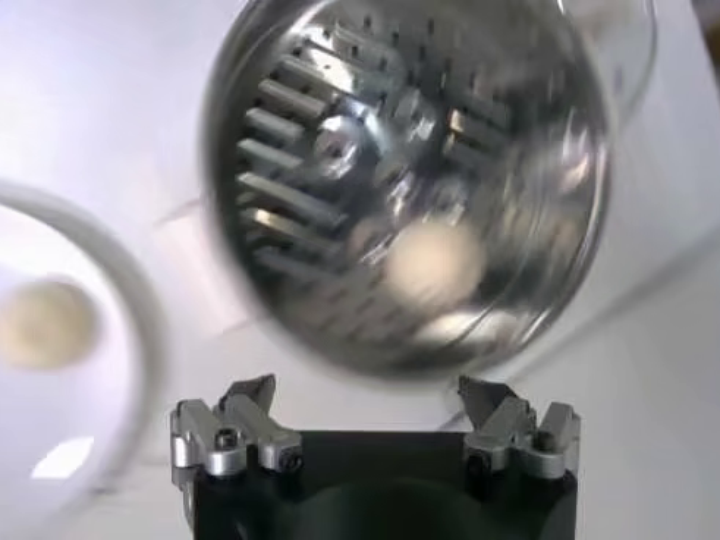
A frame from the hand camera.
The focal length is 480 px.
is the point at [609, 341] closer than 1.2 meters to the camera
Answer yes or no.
yes
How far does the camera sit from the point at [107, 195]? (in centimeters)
around 43.7 centimeters
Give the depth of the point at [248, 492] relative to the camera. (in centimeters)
around 13.2 centimeters
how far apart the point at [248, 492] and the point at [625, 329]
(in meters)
around 0.491 meters
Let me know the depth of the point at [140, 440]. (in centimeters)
around 46.3 centimeters
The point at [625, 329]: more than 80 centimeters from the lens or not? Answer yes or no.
no
